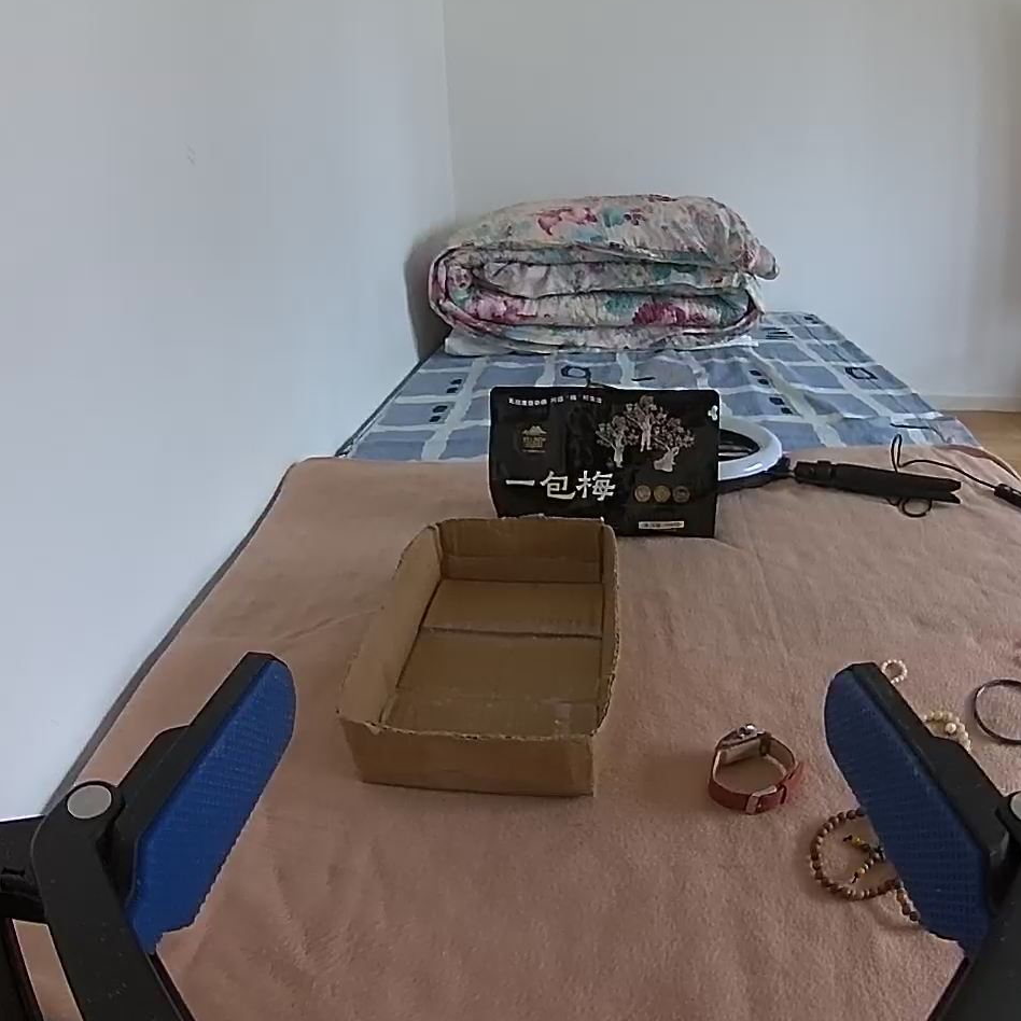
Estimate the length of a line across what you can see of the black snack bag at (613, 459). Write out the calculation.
True size ≈ 23.5 cm
Opposite edges: (490, 456), (718, 463)
Size in pixels = sqrt((718 - 490)^2 + (463 - 456)^2) = 228 px
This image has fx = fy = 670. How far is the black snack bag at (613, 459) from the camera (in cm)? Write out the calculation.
Distance from the camera = focal length * true size / size in pixels = 670 * 23.5 / 228 = 69.1 cm
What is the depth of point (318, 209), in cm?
89.2
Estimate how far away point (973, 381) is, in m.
1.877
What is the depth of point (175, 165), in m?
0.535
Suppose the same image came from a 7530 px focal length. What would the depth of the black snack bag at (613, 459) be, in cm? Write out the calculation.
Distance from the camera = focal length * true size / size in pixels = 7530 * 23.5 / 228 = 776.1 cm
